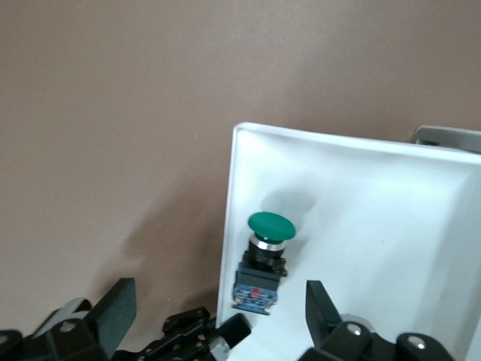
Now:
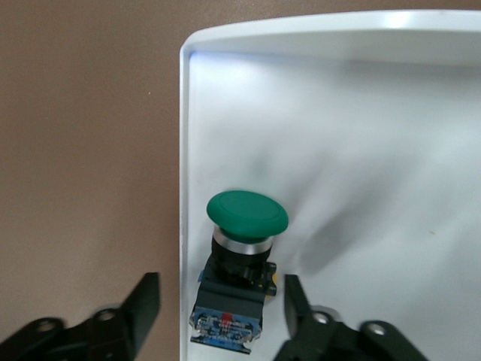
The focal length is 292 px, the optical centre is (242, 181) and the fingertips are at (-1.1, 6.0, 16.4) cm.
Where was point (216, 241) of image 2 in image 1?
[252, 241]
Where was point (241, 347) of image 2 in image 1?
[264, 310]
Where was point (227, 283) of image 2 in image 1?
[257, 268]
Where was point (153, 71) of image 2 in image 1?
[199, 121]
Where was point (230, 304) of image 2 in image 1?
[258, 282]
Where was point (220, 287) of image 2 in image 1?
[252, 271]
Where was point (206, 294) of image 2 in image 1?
[243, 275]
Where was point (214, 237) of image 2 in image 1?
[251, 239]
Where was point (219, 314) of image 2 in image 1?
[251, 289]
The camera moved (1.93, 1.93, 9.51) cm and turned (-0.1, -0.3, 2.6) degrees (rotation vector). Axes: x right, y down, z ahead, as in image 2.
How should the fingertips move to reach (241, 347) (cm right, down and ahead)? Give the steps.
Match in image 1: (264, 310)
Lens distortion: small
Corrected for the turn = (264, 310) rotated by (0.1, 0.3, -2.6) degrees = (271, 308)
Parallax in y = 308 - 347 = -39 px
Pixels from centre = 308 - 181 = 127 px
Depth = (focal length × move down - pixels from centre × move ahead) / parallax = (292 × 1.93 - 127 × 9.51) / (-39) = (563.56 - 1207.77) / (-39) = -644.21 / (-39) = 16.5 cm
Right of the camera = (x - centre x) × depth / focal length = (241 - 242) × 16.5 / 292 = -0.1 cm
Down from the camera = (y - centre y) × depth / focal length = (347 - 181) × 16.5 / 292 = 9.4 cm
Offset = (right, down, depth) - fingertips = (-0.1, 9.4, 16.5) - (-1.1, 6.0, 16.4) = (1.0, 3.4, 0.1) cm
Between the fingers? no
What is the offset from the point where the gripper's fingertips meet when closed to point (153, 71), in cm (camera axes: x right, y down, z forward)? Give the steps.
Match in image 1: (199, 121)
Lens distortion: small
Corrected for the turn = (199, 121) rotated by (0.1, 0.3, -2.6) degrees = (198, 122)
Parallax in y = 122 - 71 = 51 px
Pixels from centre = 122 - 181 = -59 px
Depth = (focal length × move down - pixels from centre × move ahead) / parallax = (292 × 1.93 - (-59) × 9.51) / 51 = (563.56 - (-561.09)) / 51 = 1124.65 / 51 = 22.1 cm
Right of the camera = (x - centre x) × depth / focal length = (153 - 242) × 22.1 / 292 = -6.7 cm
Down from the camera = (y - centre y) × depth / focal length = (71 - 181) × 22.1 / 292 = -8.3 cm
Offset = (right, down, depth) - fingertips = (-6.7, -8.3, 22.1) - (-1.1, 6.0, 16.4) = (-5.6, -14.3, 5.7) cm
Between the fingers? no
